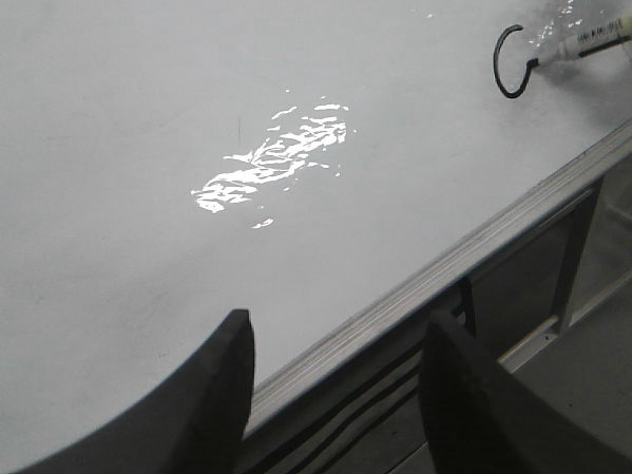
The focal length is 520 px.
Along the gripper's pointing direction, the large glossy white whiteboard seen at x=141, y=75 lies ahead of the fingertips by 0.171 m.
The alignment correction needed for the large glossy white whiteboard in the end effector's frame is 0.096 m left and 0.038 m up.
